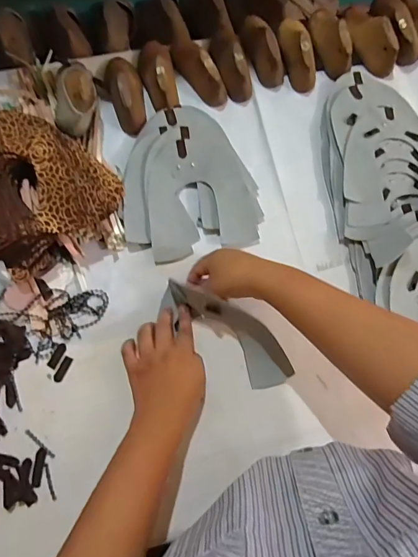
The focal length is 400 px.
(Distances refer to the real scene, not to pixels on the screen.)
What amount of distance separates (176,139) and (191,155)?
0.030 metres

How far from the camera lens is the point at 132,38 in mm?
773

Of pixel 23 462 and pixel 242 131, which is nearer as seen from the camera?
pixel 23 462

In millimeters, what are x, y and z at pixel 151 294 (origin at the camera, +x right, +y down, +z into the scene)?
(-74, 21, 511)

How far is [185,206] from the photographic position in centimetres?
54.7

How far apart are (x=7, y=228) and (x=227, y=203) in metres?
0.268

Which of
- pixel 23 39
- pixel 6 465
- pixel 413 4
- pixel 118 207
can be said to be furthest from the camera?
pixel 23 39

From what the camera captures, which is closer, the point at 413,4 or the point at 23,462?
the point at 23,462

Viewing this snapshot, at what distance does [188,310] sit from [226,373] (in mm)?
89

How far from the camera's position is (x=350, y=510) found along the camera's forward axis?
246mm

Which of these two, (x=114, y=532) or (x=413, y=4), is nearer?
(x=114, y=532)

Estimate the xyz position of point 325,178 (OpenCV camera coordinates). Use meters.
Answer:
(0.164, -0.142, 0.561)

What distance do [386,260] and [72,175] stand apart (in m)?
0.394

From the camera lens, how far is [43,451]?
0.441m

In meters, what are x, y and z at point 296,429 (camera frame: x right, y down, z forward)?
(0.096, 0.166, 0.437)

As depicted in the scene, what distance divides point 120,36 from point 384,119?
0.486 metres

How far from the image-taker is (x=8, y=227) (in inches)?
17.77

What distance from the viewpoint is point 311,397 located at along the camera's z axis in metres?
0.463

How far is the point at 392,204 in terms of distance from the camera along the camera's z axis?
1.742ft

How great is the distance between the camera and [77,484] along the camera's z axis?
0.429 m

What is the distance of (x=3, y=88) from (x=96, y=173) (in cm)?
26.6

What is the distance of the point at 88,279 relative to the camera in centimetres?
51.2

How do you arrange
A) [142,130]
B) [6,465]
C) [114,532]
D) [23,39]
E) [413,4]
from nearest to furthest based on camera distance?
[114,532] → [6,465] → [142,130] → [413,4] → [23,39]
